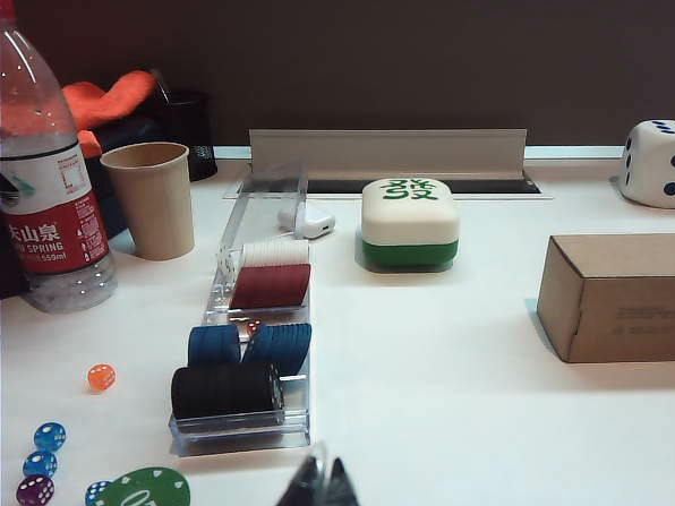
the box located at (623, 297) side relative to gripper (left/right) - right
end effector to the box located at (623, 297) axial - 22 cm
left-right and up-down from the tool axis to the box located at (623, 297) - 17 cm right; 9 cm down
